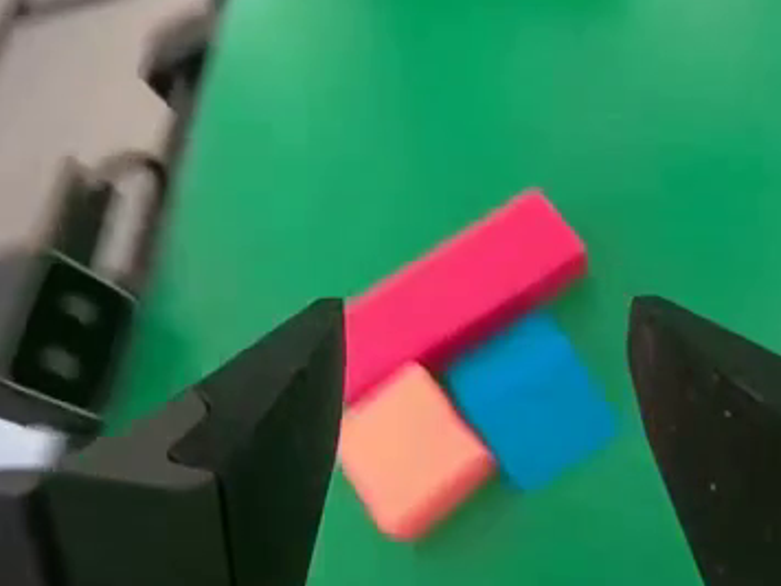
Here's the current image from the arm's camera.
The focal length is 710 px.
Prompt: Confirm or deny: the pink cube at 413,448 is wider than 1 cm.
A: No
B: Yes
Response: B

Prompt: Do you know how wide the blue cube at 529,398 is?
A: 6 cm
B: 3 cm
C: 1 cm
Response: B

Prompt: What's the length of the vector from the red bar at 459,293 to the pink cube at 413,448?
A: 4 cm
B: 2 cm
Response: A

